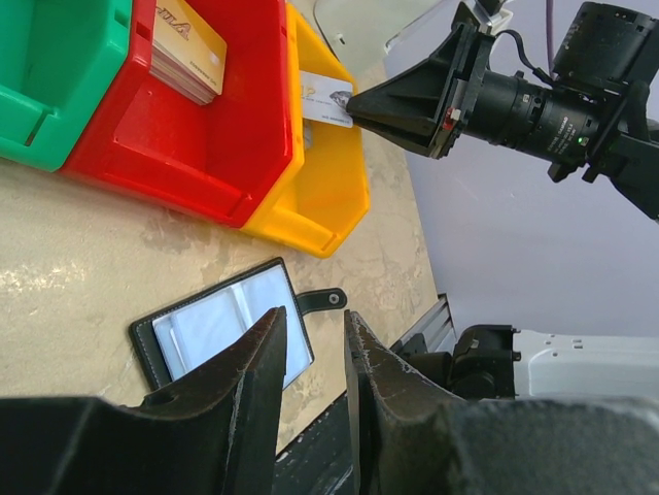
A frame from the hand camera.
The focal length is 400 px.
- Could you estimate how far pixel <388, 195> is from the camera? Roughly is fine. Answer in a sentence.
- Pixel <388, 195> appears at a camera distance of 0.65 m.
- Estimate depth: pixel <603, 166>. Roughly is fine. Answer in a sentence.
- The distance between the lens and pixel <603, 166> is 0.32 m.
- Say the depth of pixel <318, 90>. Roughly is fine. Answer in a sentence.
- In this image, the depth of pixel <318, 90> is roughly 0.36 m.
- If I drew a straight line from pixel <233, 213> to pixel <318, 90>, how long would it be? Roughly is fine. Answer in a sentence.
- As the crow flies, pixel <233, 213> to pixel <318, 90> is 0.16 m.
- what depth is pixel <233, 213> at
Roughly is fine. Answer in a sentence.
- The distance between the lens and pixel <233, 213> is 0.27 m.
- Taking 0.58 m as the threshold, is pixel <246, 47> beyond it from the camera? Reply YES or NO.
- NO.
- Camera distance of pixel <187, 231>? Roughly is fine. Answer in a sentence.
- The camera is separated from pixel <187, 231> by 0.28 m.
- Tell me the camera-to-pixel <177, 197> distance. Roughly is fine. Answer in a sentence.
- Pixel <177, 197> has a depth from the camera of 0.24 m.
